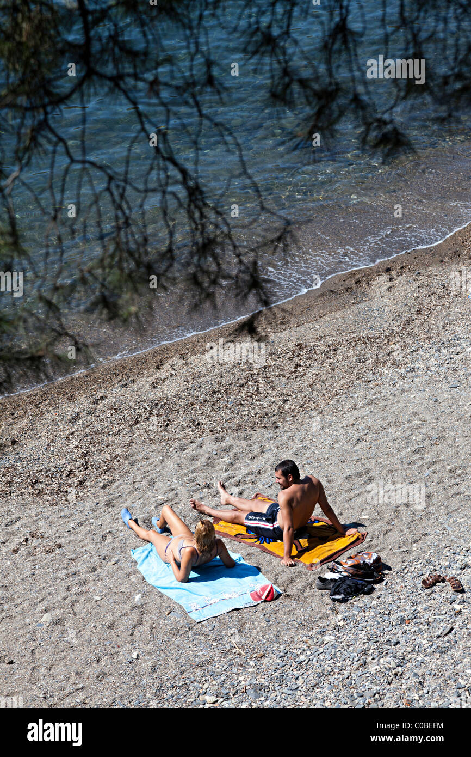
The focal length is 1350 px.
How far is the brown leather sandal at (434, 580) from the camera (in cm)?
926.6
